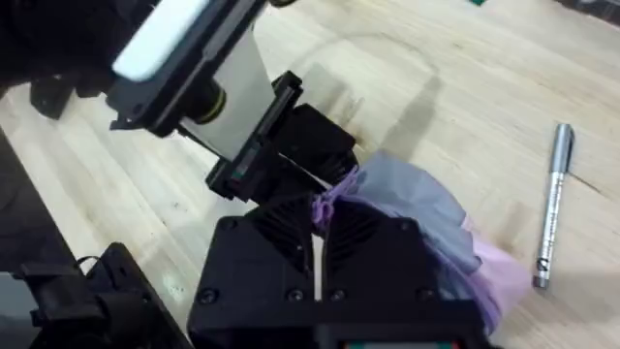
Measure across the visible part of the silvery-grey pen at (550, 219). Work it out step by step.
True span ≈ 14.2 cm
Edge pixels: (540, 287), (566, 124)
Span in pixels = √((566 − 540)² + (287 − 124)²) = 165 px
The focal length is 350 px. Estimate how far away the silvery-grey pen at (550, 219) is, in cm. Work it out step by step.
Distance from the camera = focal length × true span ÷ span in pixels = 350 × 14.2 ÷ 165 = 30.1 cm
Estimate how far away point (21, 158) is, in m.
0.598
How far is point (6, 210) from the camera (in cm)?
179.9
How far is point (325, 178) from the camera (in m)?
0.279
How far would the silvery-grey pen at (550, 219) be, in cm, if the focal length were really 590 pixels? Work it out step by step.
Distance from the camera = focal length × true span ÷ span in pixels = 590 × 14.2 ÷ 165 = 50.8 cm
